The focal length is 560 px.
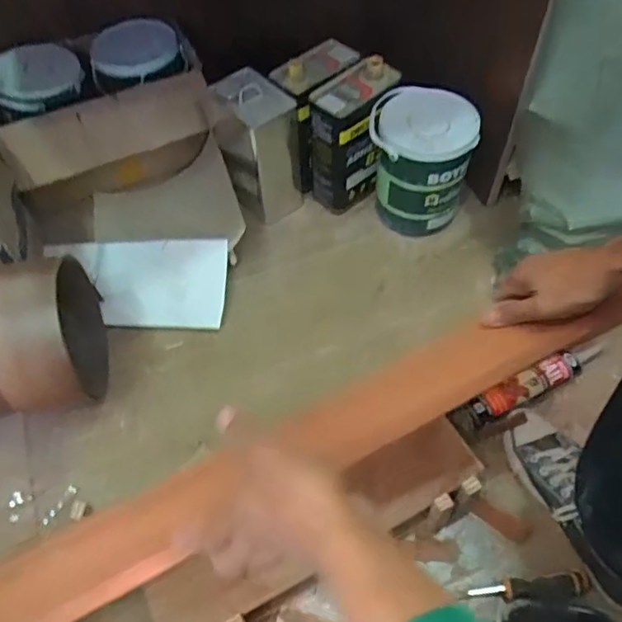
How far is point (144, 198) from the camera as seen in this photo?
3.639 ft

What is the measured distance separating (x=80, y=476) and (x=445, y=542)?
54.9cm

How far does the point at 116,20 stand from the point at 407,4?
576mm

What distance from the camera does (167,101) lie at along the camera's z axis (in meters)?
1.046

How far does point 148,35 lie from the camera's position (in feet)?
3.626

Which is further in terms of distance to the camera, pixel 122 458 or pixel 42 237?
pixel 42 237

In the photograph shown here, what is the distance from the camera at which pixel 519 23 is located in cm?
107.8

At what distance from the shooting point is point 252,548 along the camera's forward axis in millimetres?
395

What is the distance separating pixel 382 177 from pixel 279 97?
0.233m

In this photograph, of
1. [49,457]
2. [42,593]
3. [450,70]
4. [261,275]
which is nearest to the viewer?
[42,593]

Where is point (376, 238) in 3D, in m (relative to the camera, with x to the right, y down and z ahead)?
(0.127, -0.140, 1.084)

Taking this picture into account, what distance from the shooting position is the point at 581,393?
2.921 ft

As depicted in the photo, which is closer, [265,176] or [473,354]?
[473,354]

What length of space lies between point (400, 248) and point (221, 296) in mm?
352

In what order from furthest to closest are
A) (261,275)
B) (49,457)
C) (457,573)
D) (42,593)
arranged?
(261,275)
(49,457)
(457,573)
(42,593)

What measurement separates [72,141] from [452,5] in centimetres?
72.4

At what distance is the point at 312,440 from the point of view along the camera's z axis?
542mm

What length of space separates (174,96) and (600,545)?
3.209 feet

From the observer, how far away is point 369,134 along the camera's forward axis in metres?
0.963

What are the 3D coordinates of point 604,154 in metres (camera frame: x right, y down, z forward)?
(0.424, -0.226, 0.807)

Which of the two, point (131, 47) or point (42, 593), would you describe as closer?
point (42, 593)

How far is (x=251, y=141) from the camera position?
99.0 cm

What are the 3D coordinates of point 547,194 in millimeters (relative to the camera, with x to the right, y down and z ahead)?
(373, -184, 880)
